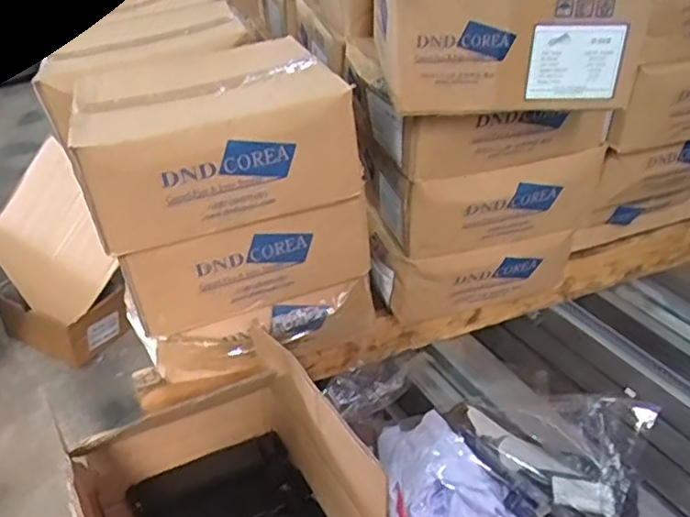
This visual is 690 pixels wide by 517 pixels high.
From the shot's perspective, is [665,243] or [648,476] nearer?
[648,476]

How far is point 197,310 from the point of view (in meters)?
0.790

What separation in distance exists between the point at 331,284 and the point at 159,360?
257 mm

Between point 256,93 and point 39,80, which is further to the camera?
point 39,80

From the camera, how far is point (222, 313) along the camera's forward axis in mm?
810

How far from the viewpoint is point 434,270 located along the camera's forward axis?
3.080ft

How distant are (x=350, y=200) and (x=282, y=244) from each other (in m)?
0.103

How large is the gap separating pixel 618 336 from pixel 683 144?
0.336 metres

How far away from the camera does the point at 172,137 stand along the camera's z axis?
0.672 metres

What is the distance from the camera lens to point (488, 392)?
1000mm

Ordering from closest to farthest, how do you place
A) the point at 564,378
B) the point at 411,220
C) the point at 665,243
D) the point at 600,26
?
the point at 600,26, the point at 411,220, the point at 564,378, the point at 665,243

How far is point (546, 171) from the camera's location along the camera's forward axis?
88.9 cm

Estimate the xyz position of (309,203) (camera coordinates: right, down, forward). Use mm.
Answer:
(-42, -66, 774)

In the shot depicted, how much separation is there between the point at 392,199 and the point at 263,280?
0.812 feet

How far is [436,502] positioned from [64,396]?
66.0 cm

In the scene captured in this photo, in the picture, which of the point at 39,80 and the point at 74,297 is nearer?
the point at 39,80

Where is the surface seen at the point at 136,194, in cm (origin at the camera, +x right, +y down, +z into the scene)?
(-22.5, -6.9, 69.4)

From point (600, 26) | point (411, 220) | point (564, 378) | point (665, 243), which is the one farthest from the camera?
point (665, 243)

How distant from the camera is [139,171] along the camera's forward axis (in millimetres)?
682

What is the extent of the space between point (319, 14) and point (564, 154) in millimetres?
454

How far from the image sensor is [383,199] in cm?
98.1

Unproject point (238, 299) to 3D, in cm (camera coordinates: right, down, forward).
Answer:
(-13.5, 5.1, 81.2)

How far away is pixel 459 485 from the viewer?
2.610ft
